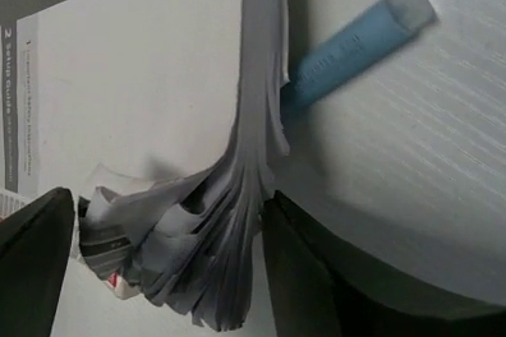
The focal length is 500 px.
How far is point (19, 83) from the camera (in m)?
0.234
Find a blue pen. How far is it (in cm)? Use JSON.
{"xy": [357, 51], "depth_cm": 13.0}
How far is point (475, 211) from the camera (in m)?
0.119
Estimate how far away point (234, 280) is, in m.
0.122
